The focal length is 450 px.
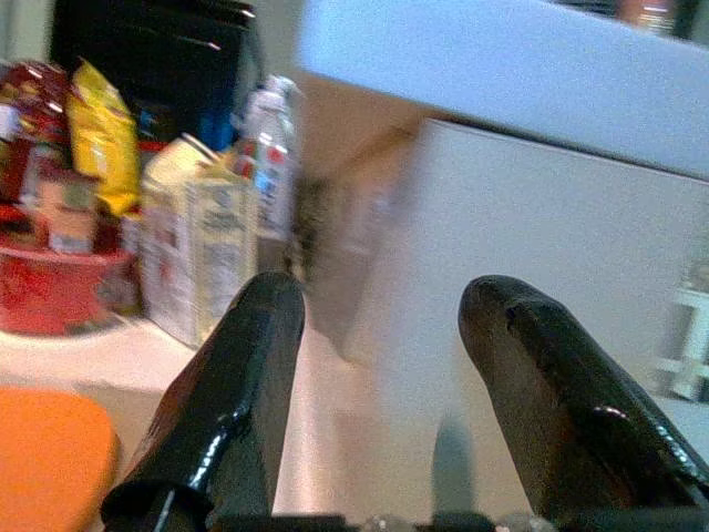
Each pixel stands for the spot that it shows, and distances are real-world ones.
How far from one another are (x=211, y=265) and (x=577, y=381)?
43.6 cm

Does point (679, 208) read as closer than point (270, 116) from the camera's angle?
Yes

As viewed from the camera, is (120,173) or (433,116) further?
(120,173)

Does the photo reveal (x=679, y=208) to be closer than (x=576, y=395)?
No

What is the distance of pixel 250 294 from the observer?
0.087m

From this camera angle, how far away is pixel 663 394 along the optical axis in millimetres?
147

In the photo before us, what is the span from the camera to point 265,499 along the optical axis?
0.227ft

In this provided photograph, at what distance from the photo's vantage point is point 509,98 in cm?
12.5

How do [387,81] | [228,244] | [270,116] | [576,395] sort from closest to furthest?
[576,395], [387,81], [228,244], [270,116]

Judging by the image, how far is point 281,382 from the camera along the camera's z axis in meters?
0.077

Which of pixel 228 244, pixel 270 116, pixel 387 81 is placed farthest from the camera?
pixel 270 116

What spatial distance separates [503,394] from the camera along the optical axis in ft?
0.277

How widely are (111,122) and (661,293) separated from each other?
0.579 m

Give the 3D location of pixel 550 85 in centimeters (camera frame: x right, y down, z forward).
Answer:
(5.5, -5.0, 12.6)

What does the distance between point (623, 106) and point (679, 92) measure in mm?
18

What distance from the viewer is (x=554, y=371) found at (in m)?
0.067

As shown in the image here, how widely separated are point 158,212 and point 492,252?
429mm

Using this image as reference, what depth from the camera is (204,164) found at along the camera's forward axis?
51.2cm

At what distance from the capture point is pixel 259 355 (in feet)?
0.223

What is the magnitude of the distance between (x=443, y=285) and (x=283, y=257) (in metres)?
0.462

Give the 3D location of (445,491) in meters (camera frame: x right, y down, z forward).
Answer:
(0.029, 0.073, 0.141)

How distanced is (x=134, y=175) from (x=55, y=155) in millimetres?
88

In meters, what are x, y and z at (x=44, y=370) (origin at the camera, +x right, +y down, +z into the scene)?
(-0.258, 0.091, 0.369)
